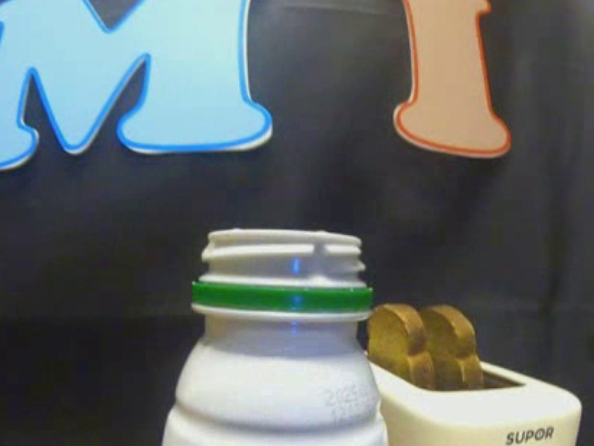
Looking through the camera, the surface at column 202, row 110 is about 0.439 m away.
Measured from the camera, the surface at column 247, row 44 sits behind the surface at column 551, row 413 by 0.255 m.
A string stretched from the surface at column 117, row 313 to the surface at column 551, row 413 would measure 0.369 m.
